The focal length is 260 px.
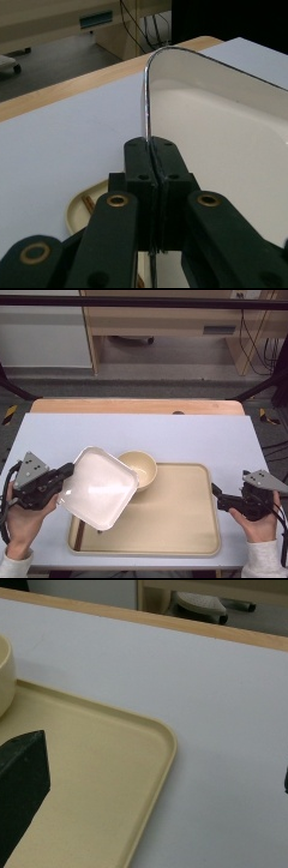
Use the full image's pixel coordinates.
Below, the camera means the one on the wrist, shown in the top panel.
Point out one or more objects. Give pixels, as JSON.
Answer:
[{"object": "plate", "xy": [251, 156]}]

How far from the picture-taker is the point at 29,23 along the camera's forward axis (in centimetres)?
126.3

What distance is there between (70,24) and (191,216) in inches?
60.89

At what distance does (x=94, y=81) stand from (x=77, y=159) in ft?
0.794

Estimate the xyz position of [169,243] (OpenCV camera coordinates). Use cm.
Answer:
(0.8, 3.0, 8.0)

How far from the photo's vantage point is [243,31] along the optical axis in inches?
48.67

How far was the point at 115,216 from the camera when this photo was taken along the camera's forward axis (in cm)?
6.5

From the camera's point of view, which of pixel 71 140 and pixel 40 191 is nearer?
pixel 40 191

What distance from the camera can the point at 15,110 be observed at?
1.513 feet

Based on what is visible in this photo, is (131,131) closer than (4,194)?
No

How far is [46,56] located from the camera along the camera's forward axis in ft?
6.259

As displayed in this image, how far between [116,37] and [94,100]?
1522mm

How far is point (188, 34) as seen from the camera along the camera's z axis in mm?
1496

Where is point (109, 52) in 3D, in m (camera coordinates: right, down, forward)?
(-0.264, -0.700, 1.969)

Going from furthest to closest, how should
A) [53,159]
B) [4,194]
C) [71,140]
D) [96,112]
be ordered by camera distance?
[96,112] > [71,140] > [53,159] > [4,194]

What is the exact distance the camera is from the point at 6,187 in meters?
0.308

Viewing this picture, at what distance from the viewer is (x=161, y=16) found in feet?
5.937

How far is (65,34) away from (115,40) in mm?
500
